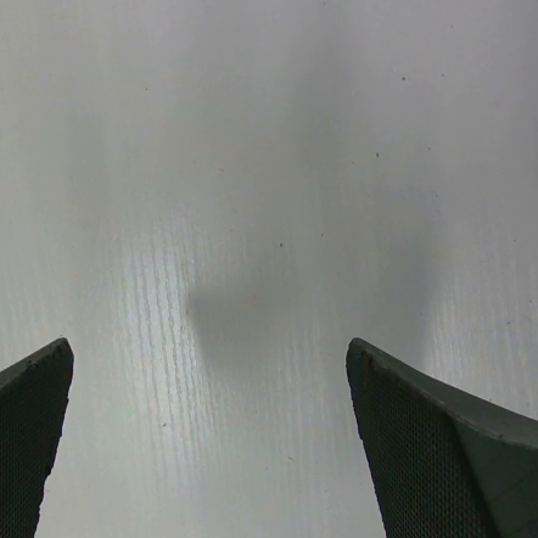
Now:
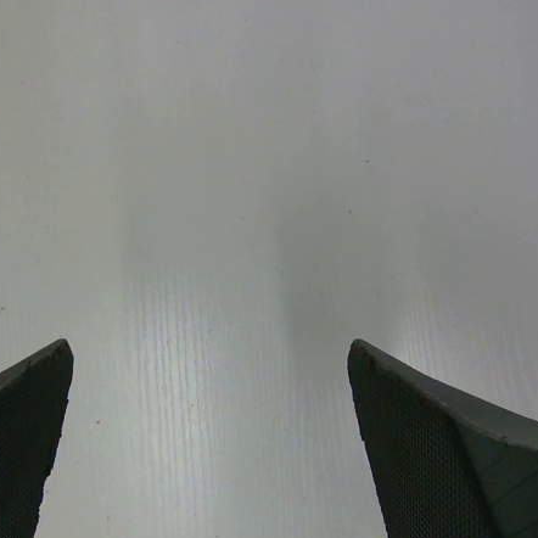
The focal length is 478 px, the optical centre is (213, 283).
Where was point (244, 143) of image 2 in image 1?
[221, 56]
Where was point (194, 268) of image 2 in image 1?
[157, 241]
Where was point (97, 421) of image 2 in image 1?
hidden
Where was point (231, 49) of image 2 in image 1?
out of view
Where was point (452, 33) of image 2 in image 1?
out of view
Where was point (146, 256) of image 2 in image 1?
[92, 225]
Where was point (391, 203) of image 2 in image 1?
[439, 140]
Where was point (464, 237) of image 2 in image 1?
out of view
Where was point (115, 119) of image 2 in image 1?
[37, 30]
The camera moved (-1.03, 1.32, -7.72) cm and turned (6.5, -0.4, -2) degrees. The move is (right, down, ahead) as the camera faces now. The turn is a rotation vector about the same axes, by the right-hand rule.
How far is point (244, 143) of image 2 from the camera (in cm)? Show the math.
Match in image 1: (221, 56)
Lens distortion: small
With the camera's turn undone = (221, 56) rotated by (-6.5, 0.4, 2) degrees = (231, 120)
Shift in y = 120 - 143 = -23 px
Pixels from centre = 120 - 283 = -163 px
Depth = (focal length × move down - pixels from centre × move ahead) / shift = (478 × 1.32 - (-163) × (-7.72)) / (-23) = (630.96 - 1258.36) / (-23) = -627.4 / (-23) = 27.3 cm
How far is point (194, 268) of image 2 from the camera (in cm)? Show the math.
Match in image 1: (157, 241)
Lens distortion: small
With the camera's turn undone = (157, 241) rotated by (-6.5, 0.4, 2) degrees = (161, 293)
Shift in x = 161 - 194 = -33 px
Pixels from centre = 161 - 213 = -52 px
Depth = (focal length × move right - pixels from centre × move ahead) / shift = (478 × (-1.03) - (-52) × (-7.72)) / (-33) = (-492.34 - 401.44) / (-33) = -893.78 / (-33) = 27.1 cm
